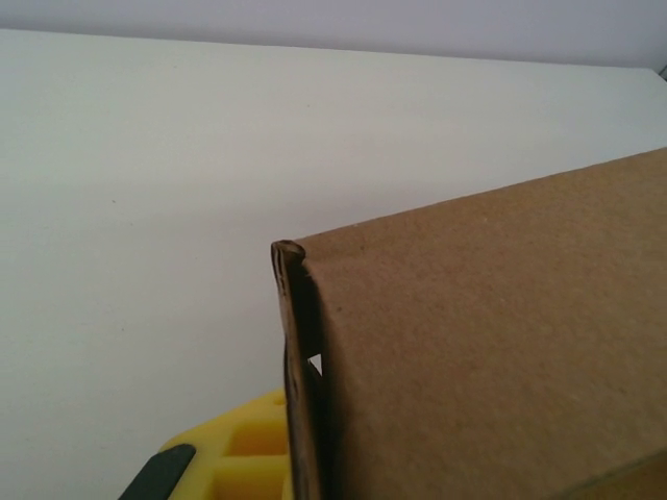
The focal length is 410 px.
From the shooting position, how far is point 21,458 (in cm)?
18.4

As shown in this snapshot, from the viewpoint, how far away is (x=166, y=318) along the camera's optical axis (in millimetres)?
236

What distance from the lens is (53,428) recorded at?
7.59 inches

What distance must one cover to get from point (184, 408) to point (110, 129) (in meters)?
0.230

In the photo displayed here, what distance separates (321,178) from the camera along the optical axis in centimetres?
32.9

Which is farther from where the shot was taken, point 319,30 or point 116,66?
point 319,30

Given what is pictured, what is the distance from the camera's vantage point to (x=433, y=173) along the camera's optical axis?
0.359 m

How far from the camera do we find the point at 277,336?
9.50 inches

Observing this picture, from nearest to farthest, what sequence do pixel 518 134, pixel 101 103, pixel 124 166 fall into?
pixel 124 166 < pixel 101 103 < pixel 518 134

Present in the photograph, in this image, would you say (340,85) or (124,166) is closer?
(124,166)

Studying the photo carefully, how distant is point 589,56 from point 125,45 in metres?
0.570

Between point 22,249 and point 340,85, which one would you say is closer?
point 22,249

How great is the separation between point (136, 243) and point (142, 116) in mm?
132

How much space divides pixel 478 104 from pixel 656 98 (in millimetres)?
286

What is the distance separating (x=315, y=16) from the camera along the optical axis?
1.397 ft

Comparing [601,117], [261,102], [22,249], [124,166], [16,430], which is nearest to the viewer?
[16,430]

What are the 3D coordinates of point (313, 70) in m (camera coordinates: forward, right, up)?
(0.421, -0.017, 0.186)

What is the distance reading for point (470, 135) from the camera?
40.5 centimetres

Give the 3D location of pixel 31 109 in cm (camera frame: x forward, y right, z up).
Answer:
(31.6, -23.3, 10.9)

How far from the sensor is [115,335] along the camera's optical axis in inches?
8.83

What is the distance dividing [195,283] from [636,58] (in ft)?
2.178

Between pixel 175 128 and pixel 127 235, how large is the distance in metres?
0.114

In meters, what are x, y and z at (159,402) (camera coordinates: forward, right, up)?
(0.208, -0.087, -0.078)
